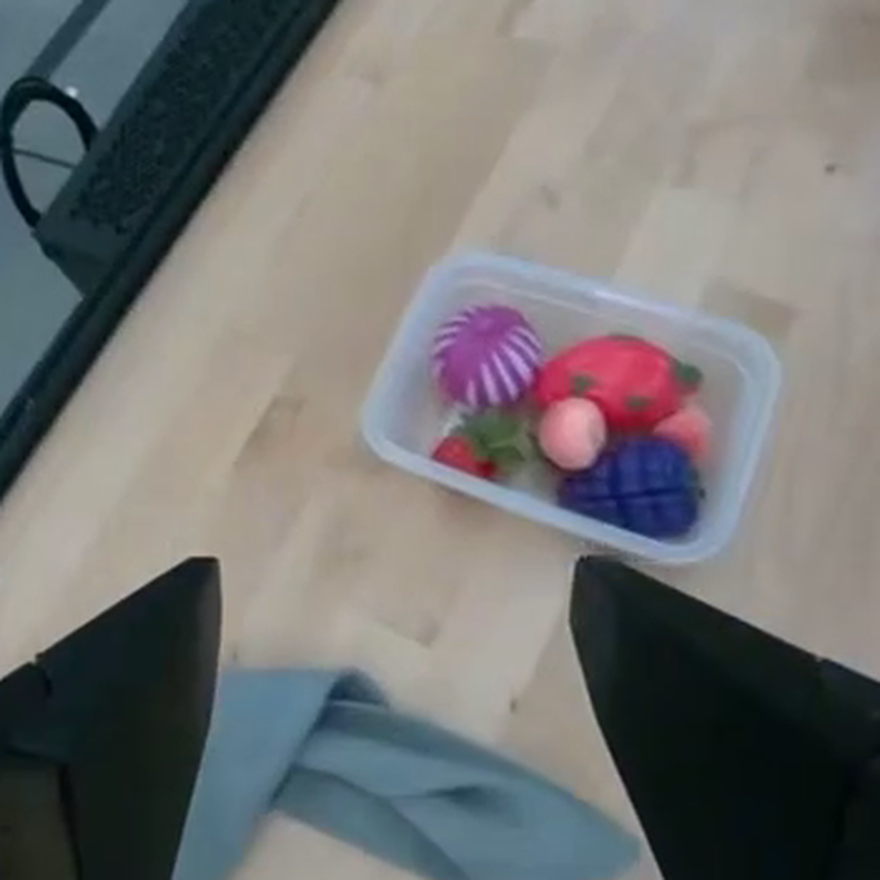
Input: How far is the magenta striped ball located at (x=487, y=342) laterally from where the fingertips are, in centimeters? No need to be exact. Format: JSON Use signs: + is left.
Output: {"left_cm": -7}
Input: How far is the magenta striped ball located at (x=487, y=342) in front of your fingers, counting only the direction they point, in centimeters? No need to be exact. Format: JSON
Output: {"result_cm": 30}
